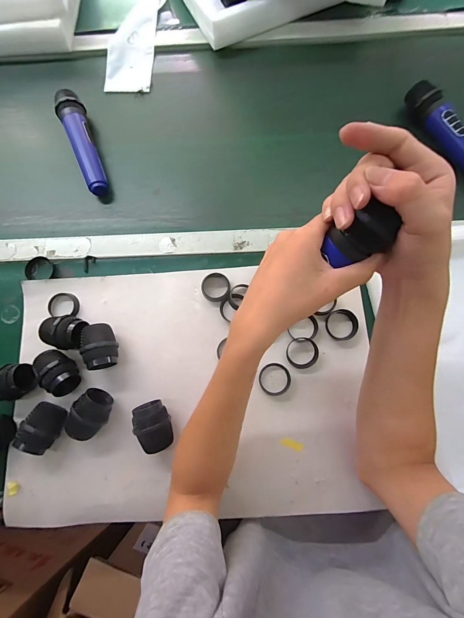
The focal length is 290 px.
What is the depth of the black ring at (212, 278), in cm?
43.7
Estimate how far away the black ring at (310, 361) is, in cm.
40.7
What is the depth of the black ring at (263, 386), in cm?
40.3
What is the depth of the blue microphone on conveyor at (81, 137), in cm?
49.9
